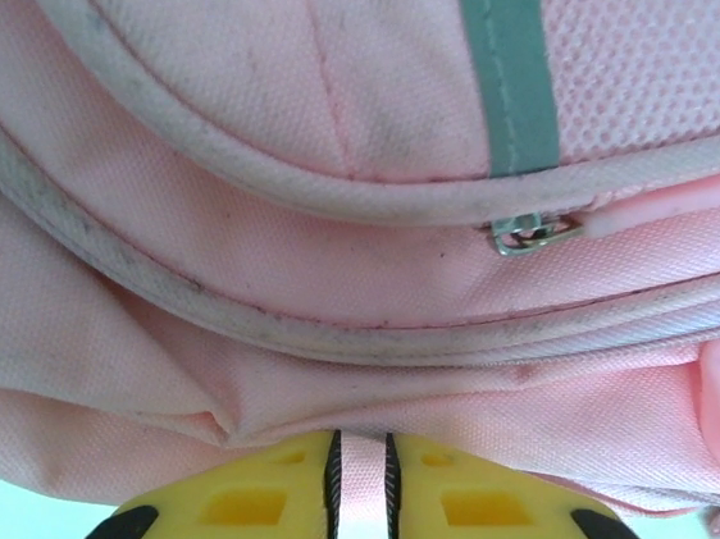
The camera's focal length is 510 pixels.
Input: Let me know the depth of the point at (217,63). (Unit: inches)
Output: 2.2 inches
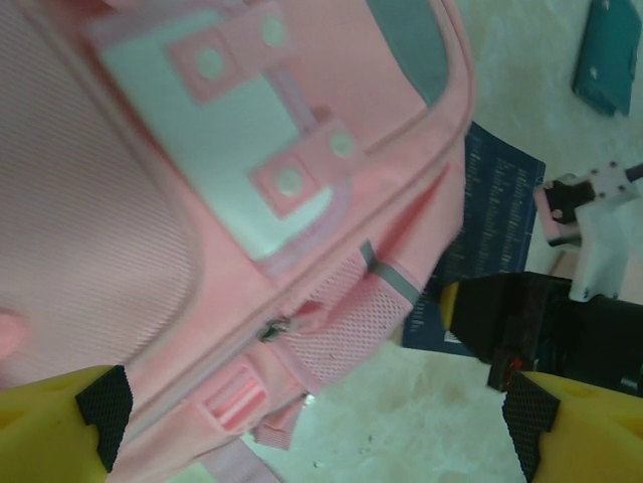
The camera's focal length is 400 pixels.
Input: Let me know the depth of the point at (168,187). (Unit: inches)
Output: 6.1 inches
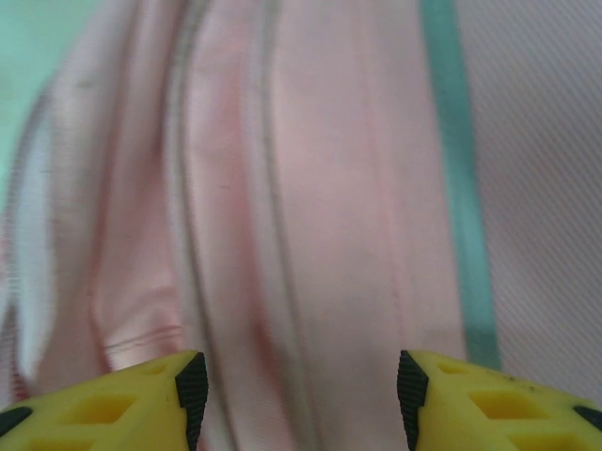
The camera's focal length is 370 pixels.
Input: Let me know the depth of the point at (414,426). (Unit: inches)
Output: 3.2 inches
